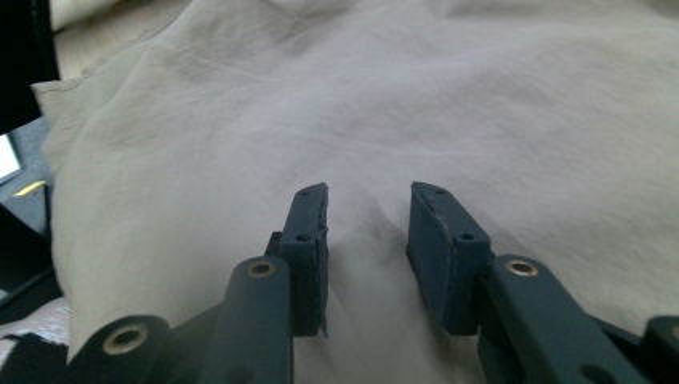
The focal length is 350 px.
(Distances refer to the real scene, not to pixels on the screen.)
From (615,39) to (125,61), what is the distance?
10.17 inches

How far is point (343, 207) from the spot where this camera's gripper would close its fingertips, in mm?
18

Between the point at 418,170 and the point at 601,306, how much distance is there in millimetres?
67

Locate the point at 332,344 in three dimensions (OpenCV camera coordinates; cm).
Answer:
(-0.2, 4.2, 9.4)

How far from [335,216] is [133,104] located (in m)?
0.14

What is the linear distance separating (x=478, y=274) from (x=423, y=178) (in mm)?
56

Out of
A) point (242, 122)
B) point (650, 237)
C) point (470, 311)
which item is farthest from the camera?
point (242, 122)

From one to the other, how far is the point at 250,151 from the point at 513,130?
11.0 centimetres

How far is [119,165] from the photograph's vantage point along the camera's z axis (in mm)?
176

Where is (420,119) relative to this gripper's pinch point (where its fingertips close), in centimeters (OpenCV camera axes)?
(2.4, -3.6, 2.9)

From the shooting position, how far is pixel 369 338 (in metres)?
0.09

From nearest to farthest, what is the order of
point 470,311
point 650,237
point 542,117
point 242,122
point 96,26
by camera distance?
point 470,311 < point 650,237 < point 542,117 < point 242,122 < point 96,26

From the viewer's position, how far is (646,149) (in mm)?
115

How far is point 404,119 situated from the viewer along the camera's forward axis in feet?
0.47

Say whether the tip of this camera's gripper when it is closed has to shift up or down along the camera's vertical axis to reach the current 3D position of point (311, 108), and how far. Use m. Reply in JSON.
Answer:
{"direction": "up", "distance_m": 0.046}

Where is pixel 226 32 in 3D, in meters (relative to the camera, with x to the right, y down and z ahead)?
(-0.066, -0.094, 0.204)

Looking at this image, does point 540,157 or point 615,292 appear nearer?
point 615,292

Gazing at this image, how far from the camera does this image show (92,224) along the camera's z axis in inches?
6.35

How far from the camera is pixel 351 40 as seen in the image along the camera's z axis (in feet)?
0.59

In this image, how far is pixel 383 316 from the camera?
94mm

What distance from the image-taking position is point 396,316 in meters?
0.09

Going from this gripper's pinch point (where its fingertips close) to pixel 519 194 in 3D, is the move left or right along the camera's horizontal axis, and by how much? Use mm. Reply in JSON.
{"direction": "right", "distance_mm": 45}

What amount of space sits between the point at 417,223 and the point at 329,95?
0.306ft

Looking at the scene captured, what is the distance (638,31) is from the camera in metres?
0.14

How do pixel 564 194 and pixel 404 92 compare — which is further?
pixel 404 92

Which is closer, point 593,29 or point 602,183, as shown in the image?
point 602,183

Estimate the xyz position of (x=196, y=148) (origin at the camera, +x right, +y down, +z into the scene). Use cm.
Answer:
(-7.1, -2.2, 17.2)
